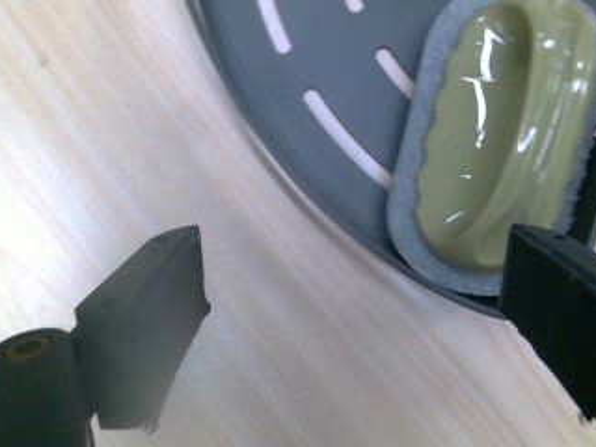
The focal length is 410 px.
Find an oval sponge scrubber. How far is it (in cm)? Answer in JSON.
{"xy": [503, 116], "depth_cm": 16.1}
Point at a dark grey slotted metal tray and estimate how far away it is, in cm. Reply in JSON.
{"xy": [328, 64], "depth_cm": 19.7}
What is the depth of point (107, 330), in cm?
6.5
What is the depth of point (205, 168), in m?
0.203
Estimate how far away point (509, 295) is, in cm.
9.8
